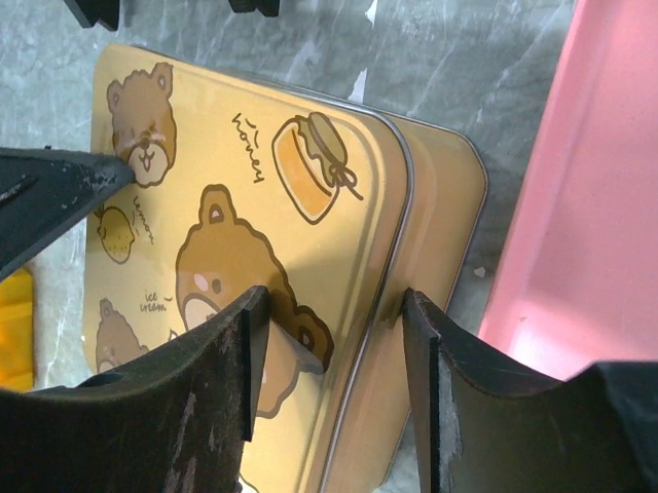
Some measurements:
Guess how far the tray at 652,186 is from the lens. I need it in inches. 5.2 in.
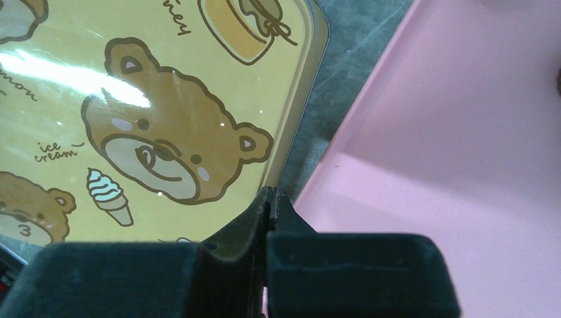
Guess how far the spot at pixel 335,135 is from the lens. I need it in inches. 7.2 in.
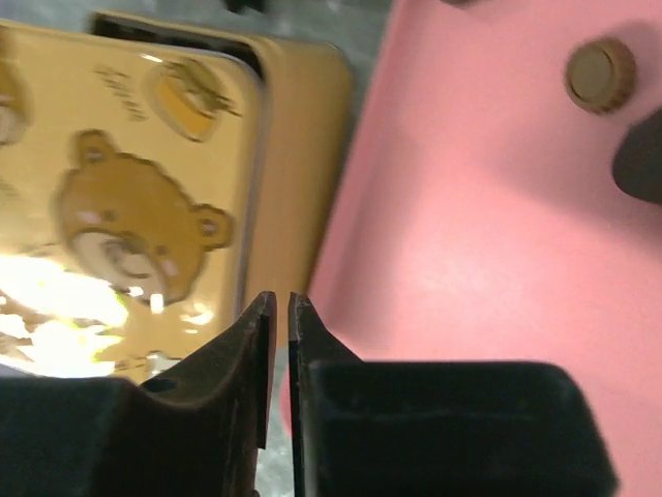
Guess how far the chocolates at 599,75 is from the lens. I need it in inches. 6.0 in.
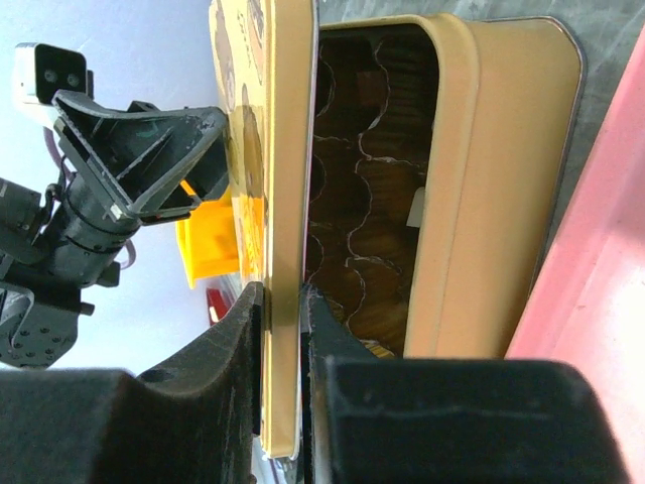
Guess how far the spot at pixel 161,127 is from the lens. I need it in inches. 10.7 in.
